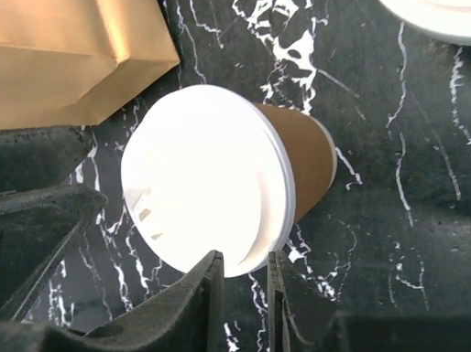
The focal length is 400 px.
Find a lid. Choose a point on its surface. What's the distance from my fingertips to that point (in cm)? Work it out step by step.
Where the fingertips would meet: pixel (242, 259), depth ≈ 14.9 cm
Lid: pixel (204, 172), depth ≈ 16.9 cm
Ahead = object depth - fingertip depth = 16.9 - 14.9 = 2.0 cm
Right of the fingertips ≈ -1.7 cm
Down from the fingertips ≈ -3.5 cm
Total distance = √(ahead² + right² + down²) = √(2.0² + (-1.7)² + (-3.5)²) = 4.4 cm
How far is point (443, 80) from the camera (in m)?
0.20
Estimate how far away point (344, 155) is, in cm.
24.3
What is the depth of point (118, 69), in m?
0.26
